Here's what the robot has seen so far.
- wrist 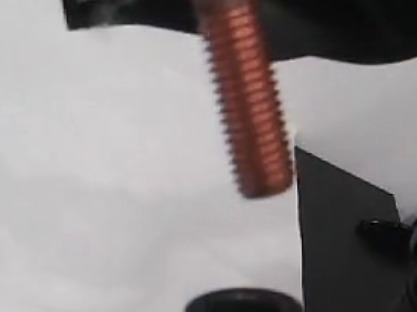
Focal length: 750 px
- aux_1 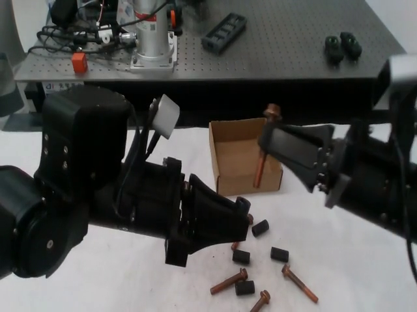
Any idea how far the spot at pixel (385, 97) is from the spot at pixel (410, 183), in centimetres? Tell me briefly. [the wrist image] About 10.8 centimetres.
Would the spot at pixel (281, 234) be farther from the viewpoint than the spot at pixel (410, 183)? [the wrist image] No.
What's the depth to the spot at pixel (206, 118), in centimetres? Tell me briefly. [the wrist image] It's 69.6 centimetres away.
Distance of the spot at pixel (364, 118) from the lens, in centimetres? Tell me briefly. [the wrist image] 76.3 centimetres from the camera.
